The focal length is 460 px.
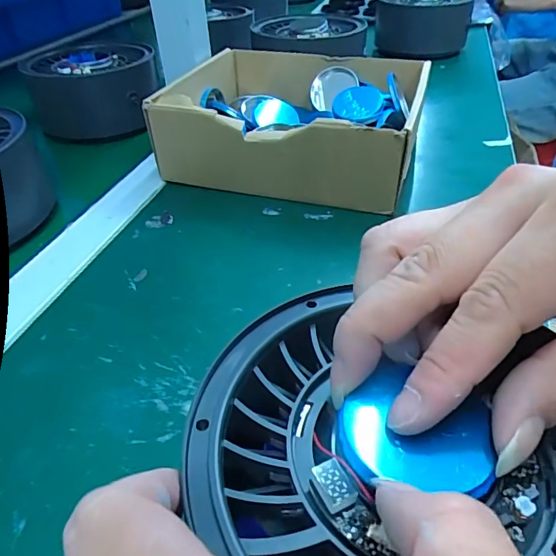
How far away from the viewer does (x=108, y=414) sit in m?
0.226

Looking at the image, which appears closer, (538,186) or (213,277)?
(538,186)

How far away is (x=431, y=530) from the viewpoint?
0.089 meters

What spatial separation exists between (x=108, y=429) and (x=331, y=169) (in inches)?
8.98

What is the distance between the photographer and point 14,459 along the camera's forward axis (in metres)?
0.210

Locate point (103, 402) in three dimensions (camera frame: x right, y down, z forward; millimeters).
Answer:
(-89, 63, 231)

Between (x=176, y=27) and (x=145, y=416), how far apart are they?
36.6 centimetres

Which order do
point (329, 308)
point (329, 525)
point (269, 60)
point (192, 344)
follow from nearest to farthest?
point (329, 525)
point (329, 308)
point (192, 344)
point (269, 60)

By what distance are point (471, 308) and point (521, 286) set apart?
0.047 ft

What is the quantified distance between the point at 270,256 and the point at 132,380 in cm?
12.7

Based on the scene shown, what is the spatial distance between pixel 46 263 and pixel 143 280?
73 millimetres

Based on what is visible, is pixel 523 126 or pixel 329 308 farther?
pixel 523 126

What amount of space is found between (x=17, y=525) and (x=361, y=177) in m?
0.286

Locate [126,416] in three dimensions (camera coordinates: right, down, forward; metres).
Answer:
(-0.075, 0.068, 0.225)

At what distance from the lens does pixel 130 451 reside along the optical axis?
0.692ft

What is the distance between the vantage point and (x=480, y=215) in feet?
0.473

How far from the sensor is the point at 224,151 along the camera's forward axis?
0.361 meters

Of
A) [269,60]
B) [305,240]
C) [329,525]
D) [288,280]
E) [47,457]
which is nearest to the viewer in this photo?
[329,525]

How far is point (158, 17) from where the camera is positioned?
0.423 meters

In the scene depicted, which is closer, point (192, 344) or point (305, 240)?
point (192, 344)

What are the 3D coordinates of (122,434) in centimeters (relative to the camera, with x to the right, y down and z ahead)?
(-7.4, 7.5, 21.7)

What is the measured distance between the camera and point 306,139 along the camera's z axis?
1.069 ft

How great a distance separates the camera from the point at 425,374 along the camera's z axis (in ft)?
0.432
